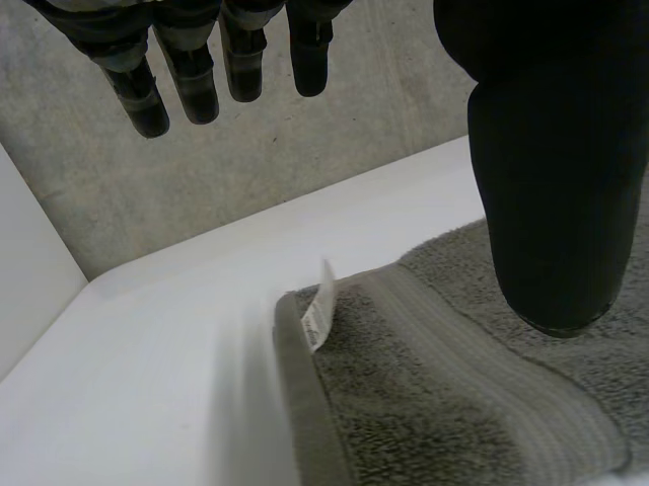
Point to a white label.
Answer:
(319, 305)

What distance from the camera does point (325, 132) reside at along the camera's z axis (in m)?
0.634

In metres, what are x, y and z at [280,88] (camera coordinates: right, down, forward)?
(-0.068, -0.239, 0.600)

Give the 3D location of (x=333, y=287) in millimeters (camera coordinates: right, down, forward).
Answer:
(6, 33, 322)

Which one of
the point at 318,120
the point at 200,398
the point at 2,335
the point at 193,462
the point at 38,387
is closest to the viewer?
the point at 193,462

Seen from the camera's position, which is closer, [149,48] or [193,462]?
[193,462]

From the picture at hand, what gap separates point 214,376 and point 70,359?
19.7cm

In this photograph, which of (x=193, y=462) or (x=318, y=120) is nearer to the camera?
(x=193, y=462)

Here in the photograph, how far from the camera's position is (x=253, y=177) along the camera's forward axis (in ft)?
2.082

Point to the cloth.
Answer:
(447, 385)

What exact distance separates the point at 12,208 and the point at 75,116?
5.96 inches

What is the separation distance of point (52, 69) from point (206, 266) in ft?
1.159

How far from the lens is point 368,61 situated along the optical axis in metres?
0.611

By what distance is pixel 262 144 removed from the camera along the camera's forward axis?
2.036ft

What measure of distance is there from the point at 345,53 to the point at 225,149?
234mm

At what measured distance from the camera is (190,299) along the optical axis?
40.3 centimetres

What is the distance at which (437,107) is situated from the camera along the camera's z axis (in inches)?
25.82

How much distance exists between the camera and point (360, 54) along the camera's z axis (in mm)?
606

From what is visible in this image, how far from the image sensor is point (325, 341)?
0.257m
